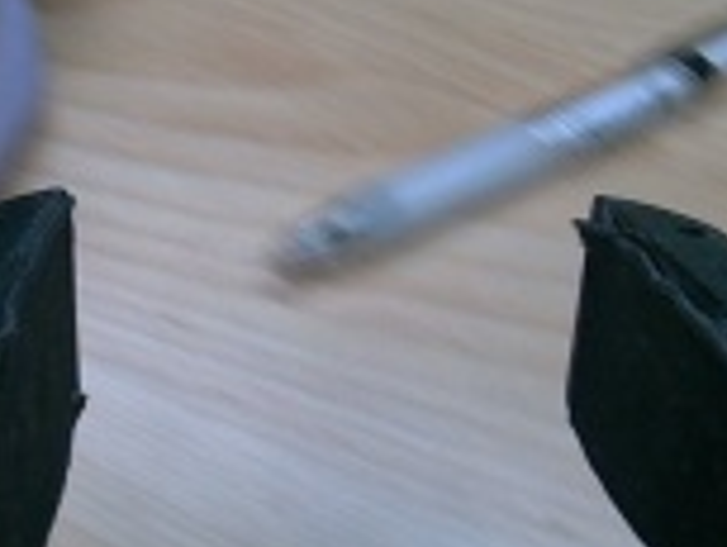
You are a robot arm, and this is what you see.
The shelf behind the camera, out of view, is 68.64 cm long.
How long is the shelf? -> 68.64 cm
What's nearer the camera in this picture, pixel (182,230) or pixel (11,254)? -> pixel (11,254)
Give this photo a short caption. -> Pen on a wooden surface
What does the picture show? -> A blurry silvery pen lies on a light wood-grain surface between two black gripper fingers, with part of a purplish object at the upper left.
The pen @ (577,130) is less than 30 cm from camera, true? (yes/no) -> yes
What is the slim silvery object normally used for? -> Writing
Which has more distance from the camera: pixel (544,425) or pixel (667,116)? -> pixel (667,116)
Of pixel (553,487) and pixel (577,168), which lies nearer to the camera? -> pixel (553,487)
